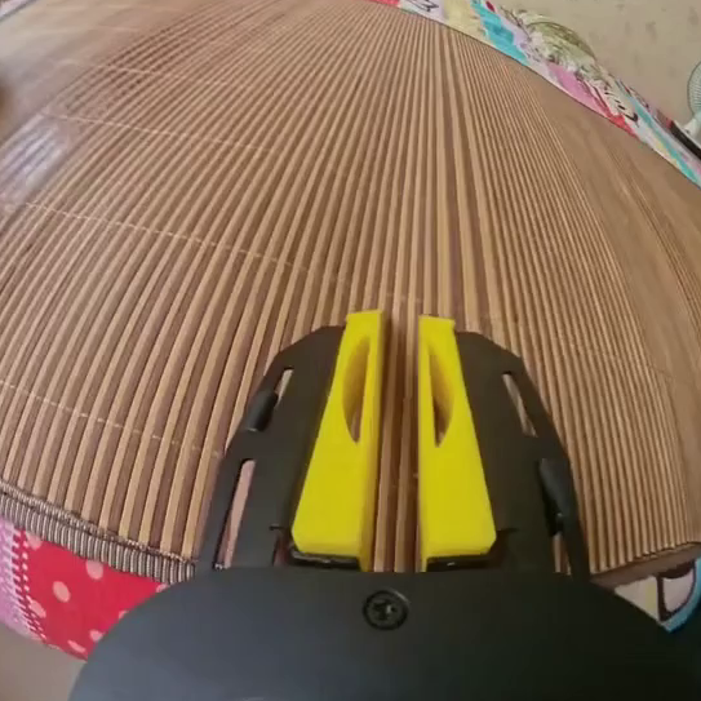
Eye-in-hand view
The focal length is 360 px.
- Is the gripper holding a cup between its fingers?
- No, it's empty.
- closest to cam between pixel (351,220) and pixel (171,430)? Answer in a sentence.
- Between pixel (171,430) and pixel (351,220), the nearer to the camera turns out to be pixel (171,430).
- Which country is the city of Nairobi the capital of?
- Nairobi is the capital of Kenya.
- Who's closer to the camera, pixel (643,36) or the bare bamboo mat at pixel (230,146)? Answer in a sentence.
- Looking at pixel (643,36) and the bare bamboo mat at pixel (230,146), the camera sits closer to the bare bamboo mat at pixel (230,146).
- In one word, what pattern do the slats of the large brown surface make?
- Stripes
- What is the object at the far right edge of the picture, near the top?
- It looks like a small fan, only partly in view.
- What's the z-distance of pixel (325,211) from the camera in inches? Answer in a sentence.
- Pixel (325,211) sits 8.2 inches from the camera.
